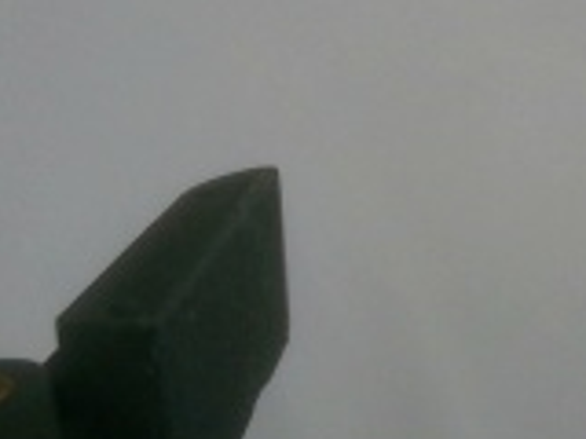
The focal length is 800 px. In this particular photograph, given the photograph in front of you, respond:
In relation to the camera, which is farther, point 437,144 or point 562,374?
point 437,144

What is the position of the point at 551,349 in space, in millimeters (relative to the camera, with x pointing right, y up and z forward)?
(69, -36, 209)

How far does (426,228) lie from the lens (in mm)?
225

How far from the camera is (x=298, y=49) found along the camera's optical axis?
0.846 feet

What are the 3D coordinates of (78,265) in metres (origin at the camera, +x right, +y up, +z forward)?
(-0.049, -0.010, 0.208)

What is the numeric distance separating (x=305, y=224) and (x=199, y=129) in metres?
0.04

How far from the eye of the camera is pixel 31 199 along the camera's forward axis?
21.7 cm

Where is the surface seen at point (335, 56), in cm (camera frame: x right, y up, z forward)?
(1.4, 5.3, 25.8)

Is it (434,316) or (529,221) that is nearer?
(434,316)

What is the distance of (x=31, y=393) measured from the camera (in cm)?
7.2

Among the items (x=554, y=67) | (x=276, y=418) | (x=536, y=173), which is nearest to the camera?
(x=276, y=418)

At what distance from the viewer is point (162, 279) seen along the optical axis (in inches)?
3.10

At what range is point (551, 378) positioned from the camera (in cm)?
20.5

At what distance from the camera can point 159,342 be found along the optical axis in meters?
0.07

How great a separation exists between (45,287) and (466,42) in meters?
0.15

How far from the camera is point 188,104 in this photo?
0.785ft

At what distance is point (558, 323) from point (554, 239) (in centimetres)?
2.9

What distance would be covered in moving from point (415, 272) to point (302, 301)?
32mm

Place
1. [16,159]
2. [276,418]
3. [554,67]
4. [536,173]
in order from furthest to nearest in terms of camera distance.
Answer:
[554,67] → [536,173] → [16,159] → [276,418]

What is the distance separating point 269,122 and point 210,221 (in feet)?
0.50

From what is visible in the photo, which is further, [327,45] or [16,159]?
[327,45]

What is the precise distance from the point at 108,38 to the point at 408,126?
0.09 m

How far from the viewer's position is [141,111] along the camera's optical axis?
236 millimetres
